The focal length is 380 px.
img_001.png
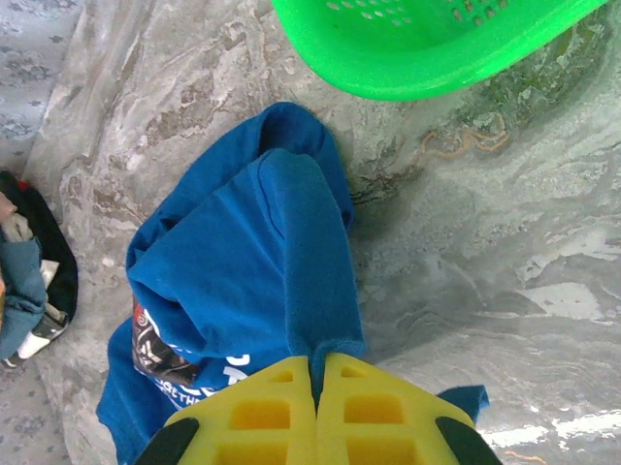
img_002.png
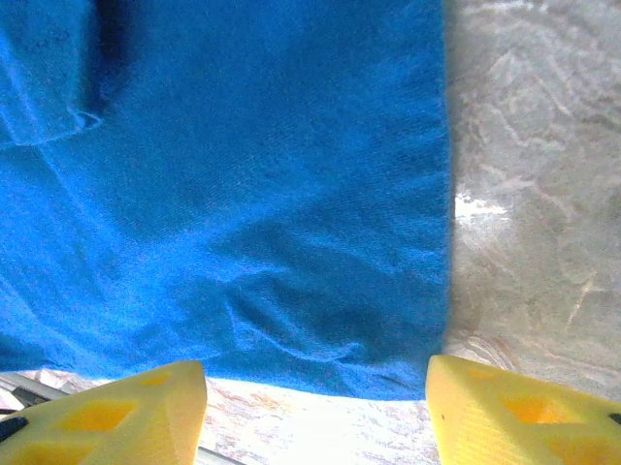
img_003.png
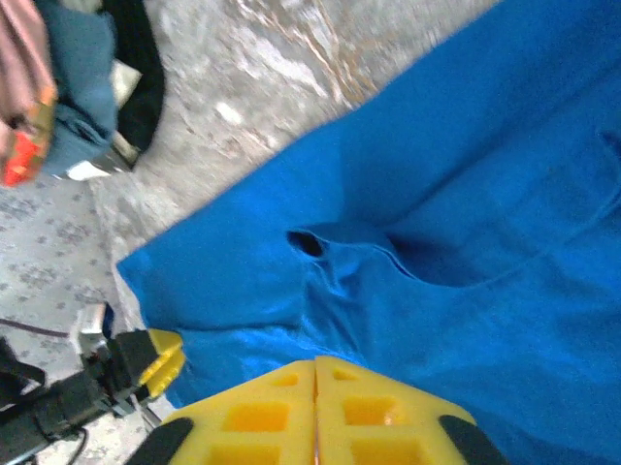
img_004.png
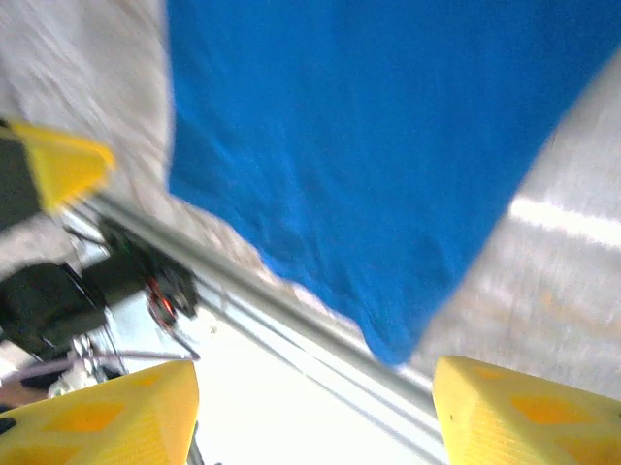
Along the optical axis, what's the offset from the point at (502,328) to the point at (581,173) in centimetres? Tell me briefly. Approximately -4.8 cm.
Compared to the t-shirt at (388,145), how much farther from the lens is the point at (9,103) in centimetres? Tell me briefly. The point at (9,103) sits 37.7 cm further back.
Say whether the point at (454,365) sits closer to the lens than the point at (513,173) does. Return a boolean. True
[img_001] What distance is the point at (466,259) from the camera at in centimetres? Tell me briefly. It's roughly 22.5 cm from the lens.
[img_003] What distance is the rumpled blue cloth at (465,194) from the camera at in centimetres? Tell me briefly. Estimated at 15.7 cm.
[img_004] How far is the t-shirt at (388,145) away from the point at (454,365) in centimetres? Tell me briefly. The distance is about 11.1 cm.
